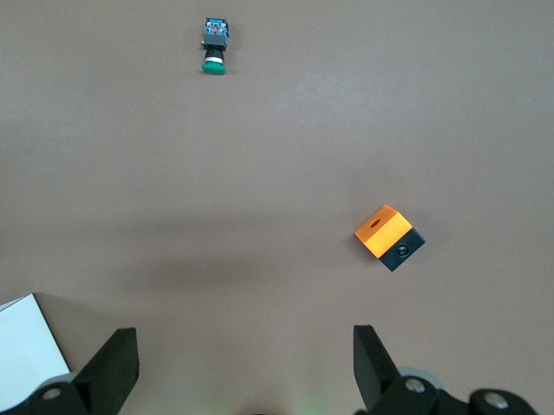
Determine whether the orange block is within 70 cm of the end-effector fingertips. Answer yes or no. yes
